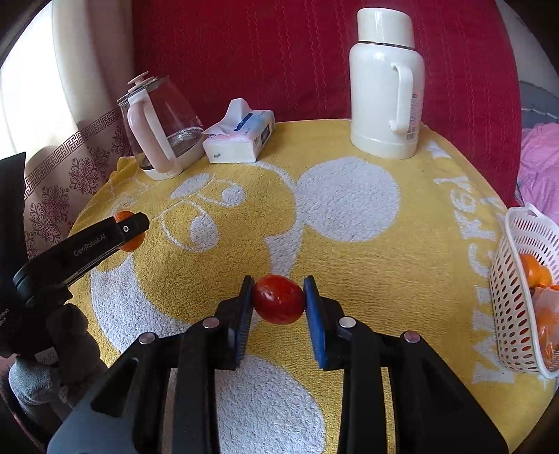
Question: Say the depth of pixel [304, 260].
a) 118 mm
b) 202 mm
c) 40 mm
d) 69 mm
Answer: b

Question: Which lies at a shorter distance from the camera: pixel [173, 161] or pixel [344, 72]?
a) pixel [173, 161]
b) pixel [344, 72]
Answer: a

Question: How far into the scene is pixel [363, 247], counting from the camera?
a) 199 mm
b) 41 mm
c) 117 mm
d) 69 mm
Answer: a

Question: What's the camera depth reading for pixel [199, 250]?
a) 490 mm
b) 232 mm
Answer: b

